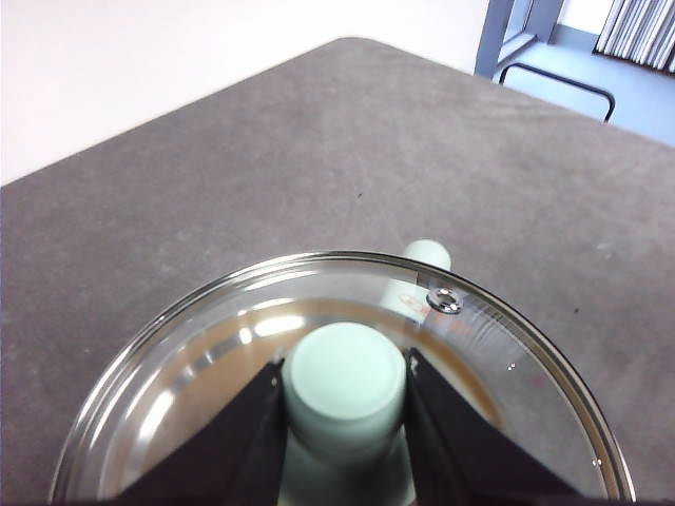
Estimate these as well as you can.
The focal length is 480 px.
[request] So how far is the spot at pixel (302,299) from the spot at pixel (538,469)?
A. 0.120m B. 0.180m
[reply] A. 0.120m
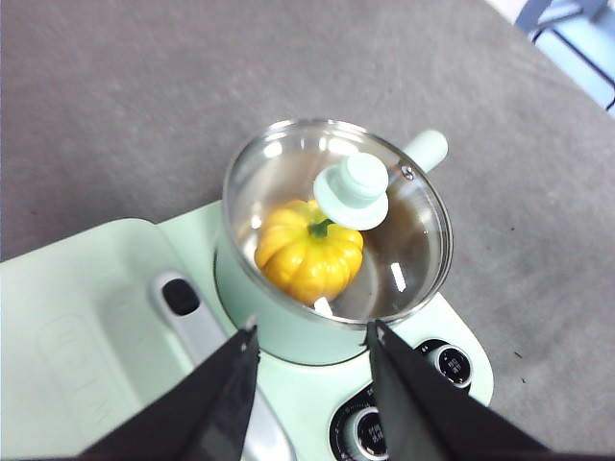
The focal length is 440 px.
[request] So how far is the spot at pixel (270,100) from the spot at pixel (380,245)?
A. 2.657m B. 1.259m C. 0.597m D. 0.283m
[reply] D. 0.283m
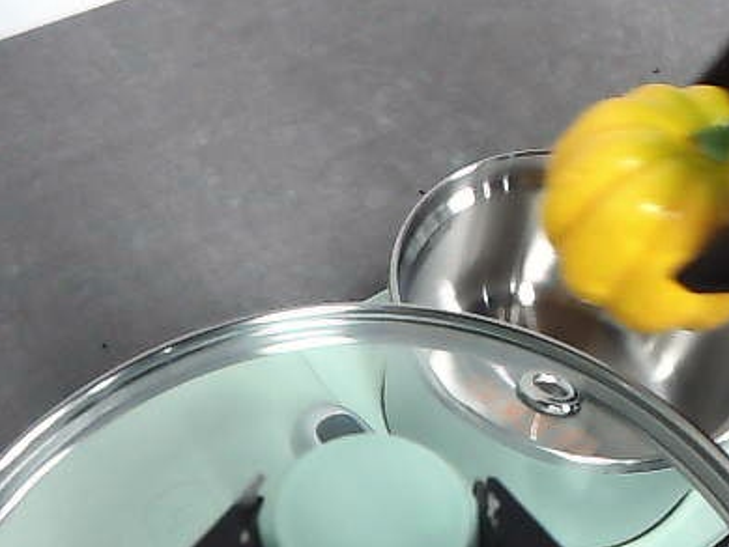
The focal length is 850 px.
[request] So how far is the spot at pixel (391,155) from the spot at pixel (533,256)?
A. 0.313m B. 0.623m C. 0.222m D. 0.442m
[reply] C. 0.222m
